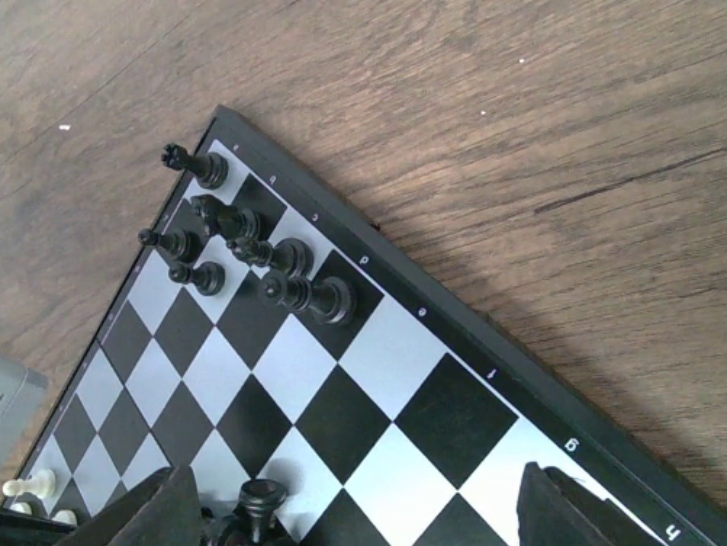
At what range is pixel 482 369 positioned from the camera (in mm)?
180

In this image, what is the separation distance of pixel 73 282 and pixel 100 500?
0.144 m

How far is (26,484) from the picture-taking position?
29.6cm

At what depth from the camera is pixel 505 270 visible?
0.654ft

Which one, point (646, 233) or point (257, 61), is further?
point (257, 61)

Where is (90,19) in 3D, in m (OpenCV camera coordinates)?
(-0.193, -0.179, 0.399)

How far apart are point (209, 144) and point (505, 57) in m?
0.143

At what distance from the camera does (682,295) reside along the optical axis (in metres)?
0.168

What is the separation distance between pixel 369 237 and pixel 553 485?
140 mm

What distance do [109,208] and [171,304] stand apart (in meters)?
0.113

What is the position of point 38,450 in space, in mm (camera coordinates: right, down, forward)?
(-189, 104, 318)

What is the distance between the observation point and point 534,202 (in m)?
0.198

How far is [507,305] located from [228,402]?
0.407 feet

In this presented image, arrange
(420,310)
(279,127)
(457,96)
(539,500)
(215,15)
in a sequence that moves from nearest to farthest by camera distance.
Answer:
(539,500)
(420,310)
(457,96)
(279,127)
(215,15)

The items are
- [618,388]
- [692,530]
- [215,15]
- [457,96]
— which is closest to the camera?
[692,530]

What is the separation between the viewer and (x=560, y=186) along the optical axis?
7.63 inches

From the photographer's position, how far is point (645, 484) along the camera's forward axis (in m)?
0.150

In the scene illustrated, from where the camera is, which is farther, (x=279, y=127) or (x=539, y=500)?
(x=279, y=127)

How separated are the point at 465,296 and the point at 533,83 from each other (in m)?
0.080

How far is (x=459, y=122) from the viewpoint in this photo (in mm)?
220

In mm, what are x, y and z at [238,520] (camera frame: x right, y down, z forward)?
(-48, 96, 213)

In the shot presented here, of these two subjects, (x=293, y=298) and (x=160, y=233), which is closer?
(x=293, y=298)

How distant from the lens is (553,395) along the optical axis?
0.168 m
